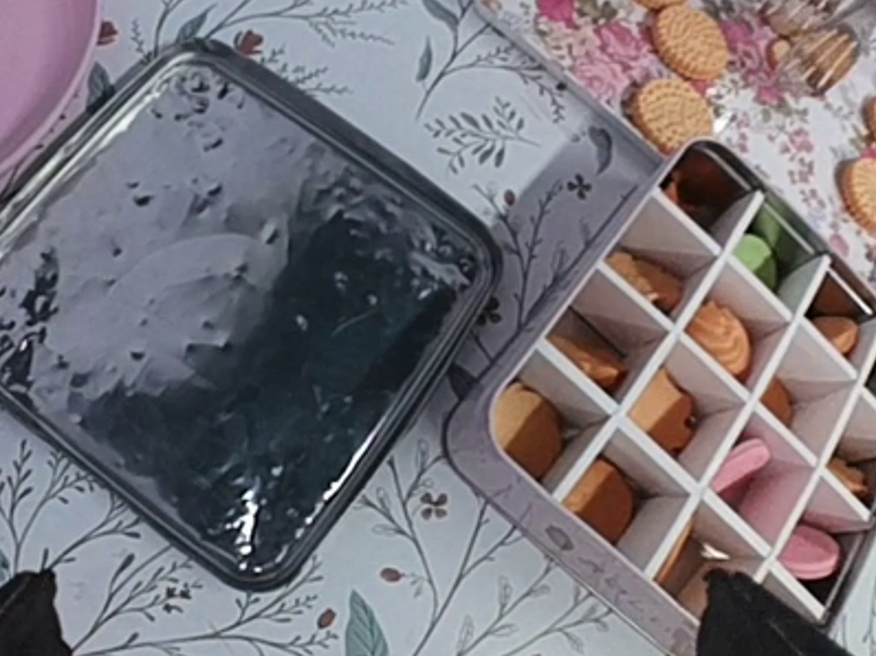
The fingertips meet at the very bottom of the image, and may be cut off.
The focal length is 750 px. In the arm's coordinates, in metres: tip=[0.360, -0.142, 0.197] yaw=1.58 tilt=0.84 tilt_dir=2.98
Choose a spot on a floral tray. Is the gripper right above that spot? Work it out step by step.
Floral tray: at (797, 135)
Where the gripper would land: (290, 565)
Error right in the image ≈ 0.287 m
Error up in the image ≈ 0.220 m
Image right, in the arm's axes = (cos(yaw), sin(yaw)) = (cos(1.58), sin(1.58)) = (-0.009, 1.000)
Image up, in the arm's axes = (-sin(yaw), cos(yaw)) = (-1.000, -0.009)
Move = error right × image right + error up × image up = 0.287 × (-0.009, 1.000) + 0.220 × (-1.000, -0.009) = (-0.223, 0.285) m
Goal = tip + move = (0.360, -0.142) + (-0.223, 0.285) = (0.137, 0.143) m
Distance to move = √((-0.223)² + 0.285²) = 0.362 m
Lined up (within 0.02 m)? 0.362 ≥ 0.02, so no
